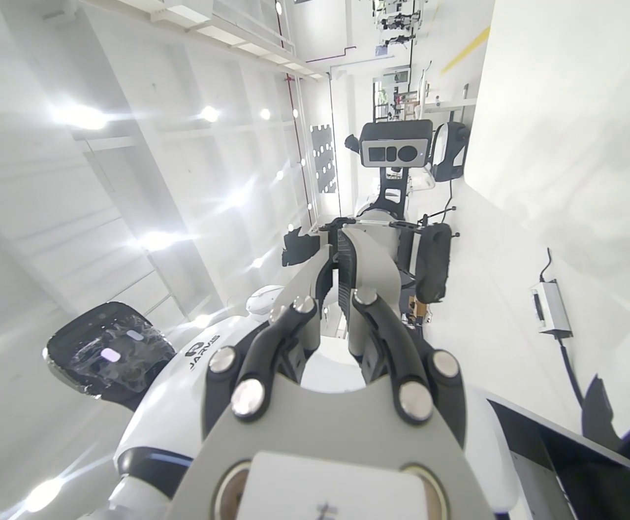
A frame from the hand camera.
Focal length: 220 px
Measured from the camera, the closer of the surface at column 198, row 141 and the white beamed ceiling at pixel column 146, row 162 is the white beamed ceiling at pixel column 146, row 162.
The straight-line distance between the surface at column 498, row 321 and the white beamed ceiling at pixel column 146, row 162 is 14.9 feet.
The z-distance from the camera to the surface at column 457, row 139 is 7.7 feet.
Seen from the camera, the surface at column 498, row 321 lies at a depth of 5.5 feet.
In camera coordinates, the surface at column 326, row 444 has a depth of 0.2 feet.
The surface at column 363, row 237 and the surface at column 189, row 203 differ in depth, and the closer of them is the surface at column 363, row 237.
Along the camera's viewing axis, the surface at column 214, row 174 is 13.7 feet out.
